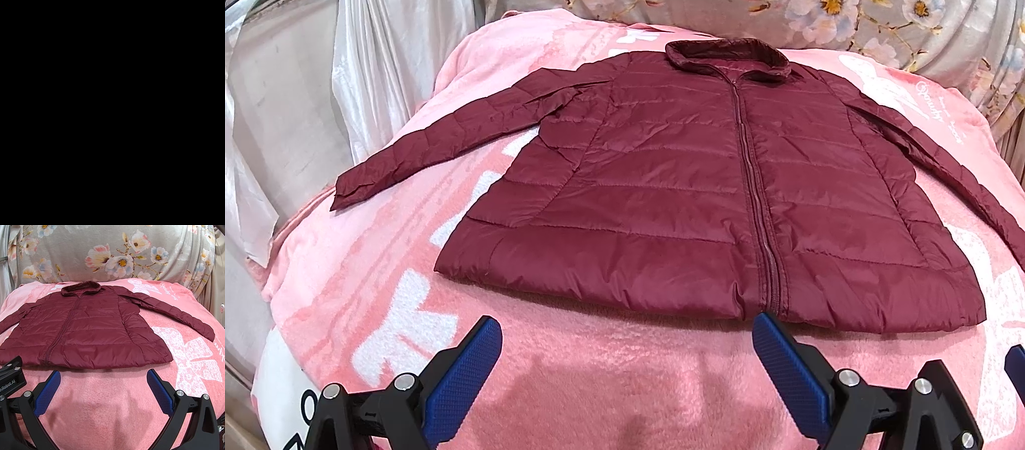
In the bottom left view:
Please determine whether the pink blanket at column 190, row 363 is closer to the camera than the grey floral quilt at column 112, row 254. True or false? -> true
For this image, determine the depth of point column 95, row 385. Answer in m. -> around 0.188 m
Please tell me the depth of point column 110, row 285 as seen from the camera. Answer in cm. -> around 64.8 cm
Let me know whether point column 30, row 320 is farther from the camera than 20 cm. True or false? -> true
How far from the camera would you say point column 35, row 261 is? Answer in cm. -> around 50.3 cm
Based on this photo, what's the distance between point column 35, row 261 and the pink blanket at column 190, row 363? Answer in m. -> around 1.057 m
